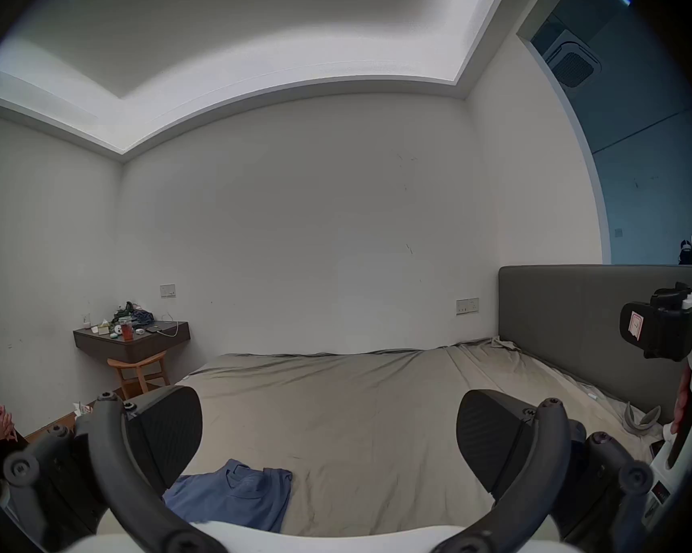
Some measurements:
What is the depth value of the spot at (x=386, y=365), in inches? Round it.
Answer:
About 47 in
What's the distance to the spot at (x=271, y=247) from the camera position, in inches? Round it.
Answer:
About 55 in
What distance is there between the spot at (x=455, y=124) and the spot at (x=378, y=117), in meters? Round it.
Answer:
About 0.59 m
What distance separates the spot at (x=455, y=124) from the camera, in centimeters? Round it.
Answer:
About 136 cm
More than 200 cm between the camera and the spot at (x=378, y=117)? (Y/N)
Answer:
N
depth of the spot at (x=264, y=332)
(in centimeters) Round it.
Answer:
About 142 cm
